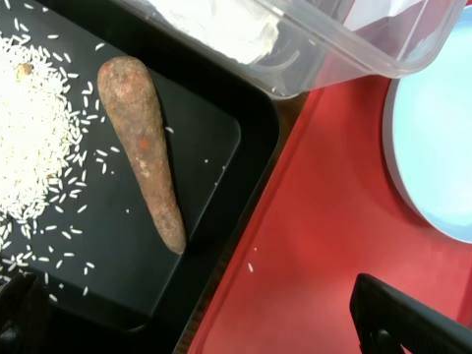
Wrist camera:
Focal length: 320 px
Where does the red tray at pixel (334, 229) sit, left or right, with respect to the gripper? -> The side of the gripper that the red tray is on is the right.
Determine whether the black tub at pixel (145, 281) is within 5.2 cm of the end-effector fingertips. Reply YES or NO. -> NO
Estimate the camera's range to the red tray. Roughly is fine. -> The red tray is at a depth of 24 cm.
